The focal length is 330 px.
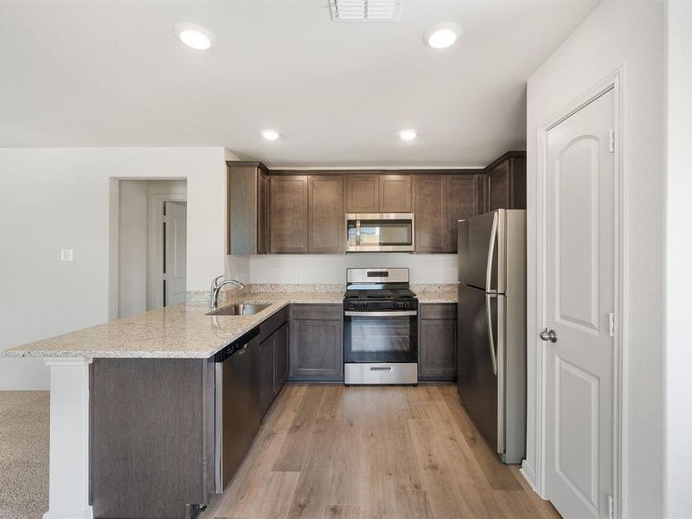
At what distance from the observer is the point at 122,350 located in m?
1.59

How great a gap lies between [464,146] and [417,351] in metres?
2.06

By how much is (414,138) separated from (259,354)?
2216 millimetres

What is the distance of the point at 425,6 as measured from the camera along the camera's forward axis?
138 centimetres

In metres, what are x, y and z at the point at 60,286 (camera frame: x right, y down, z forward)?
(-2.80, 0.27, 3.43)

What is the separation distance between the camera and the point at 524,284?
205 centimetres

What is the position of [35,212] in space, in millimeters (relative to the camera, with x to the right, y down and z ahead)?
(-3032, -462, 3432)

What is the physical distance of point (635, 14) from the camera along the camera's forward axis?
115 centimetres

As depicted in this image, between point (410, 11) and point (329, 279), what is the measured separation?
3.01 m

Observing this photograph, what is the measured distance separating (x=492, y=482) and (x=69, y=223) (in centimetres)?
422

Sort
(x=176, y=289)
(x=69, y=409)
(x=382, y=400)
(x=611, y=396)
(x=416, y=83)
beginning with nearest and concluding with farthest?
(x=611, y=396)
(x=69, y=409)
(x=416, y=83)
(x=382, y=400)
(x=176, y=289)

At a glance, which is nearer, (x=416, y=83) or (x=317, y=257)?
(x=416, y=83)

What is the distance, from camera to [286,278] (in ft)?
13.5

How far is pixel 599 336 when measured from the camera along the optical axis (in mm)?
1334

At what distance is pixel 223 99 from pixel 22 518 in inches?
101

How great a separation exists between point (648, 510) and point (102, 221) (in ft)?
14.2

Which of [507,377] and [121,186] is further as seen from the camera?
[121,186]

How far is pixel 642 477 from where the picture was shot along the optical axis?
1.12 metres

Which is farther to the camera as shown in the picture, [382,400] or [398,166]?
[398,166]

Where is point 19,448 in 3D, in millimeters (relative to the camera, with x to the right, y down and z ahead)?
(-2225, 1294, 2397)

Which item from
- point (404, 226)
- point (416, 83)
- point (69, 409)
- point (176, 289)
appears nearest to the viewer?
point (69, 409)

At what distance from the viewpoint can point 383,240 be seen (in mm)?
3662

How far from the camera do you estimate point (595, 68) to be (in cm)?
135
